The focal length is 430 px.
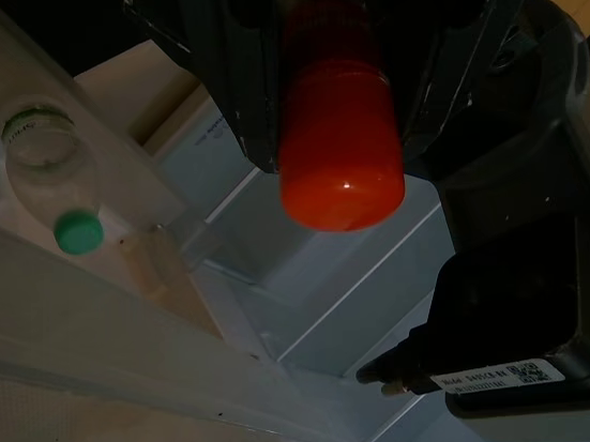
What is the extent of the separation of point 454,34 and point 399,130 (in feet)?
0.066

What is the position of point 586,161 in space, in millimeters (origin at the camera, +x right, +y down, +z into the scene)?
(73, -15, 107)

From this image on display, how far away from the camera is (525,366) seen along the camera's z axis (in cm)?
9.4

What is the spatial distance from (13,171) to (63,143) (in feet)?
0.129

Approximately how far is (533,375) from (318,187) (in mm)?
67

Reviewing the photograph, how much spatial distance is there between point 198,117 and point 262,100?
2.220 ft

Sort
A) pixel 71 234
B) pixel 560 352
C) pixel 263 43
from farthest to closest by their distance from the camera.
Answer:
pixel 71 234 > pixel 560 352 > pixel 263 43

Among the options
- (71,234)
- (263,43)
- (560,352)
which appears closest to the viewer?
(263,43)

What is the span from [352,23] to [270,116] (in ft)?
0.090

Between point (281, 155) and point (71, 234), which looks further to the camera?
point (71, 234)

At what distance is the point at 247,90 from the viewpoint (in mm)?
69

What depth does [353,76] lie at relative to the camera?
0.264 ft

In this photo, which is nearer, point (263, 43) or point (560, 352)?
point (263, 43)

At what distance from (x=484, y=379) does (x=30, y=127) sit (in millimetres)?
336

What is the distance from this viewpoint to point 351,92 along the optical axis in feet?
0.260

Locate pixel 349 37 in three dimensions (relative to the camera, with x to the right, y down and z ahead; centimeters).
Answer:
(1.1, -3.6, 8.3)

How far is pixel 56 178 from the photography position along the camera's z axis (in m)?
0.292

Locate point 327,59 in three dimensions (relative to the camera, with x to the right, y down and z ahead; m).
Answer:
(0.006, -0.031, 0.082)

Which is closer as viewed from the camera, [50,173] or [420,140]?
[420,140]

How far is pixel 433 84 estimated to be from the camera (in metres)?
0.070

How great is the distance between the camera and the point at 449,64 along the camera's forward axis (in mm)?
67

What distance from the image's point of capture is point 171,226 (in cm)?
53.5

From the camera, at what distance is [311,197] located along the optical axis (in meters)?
0.078
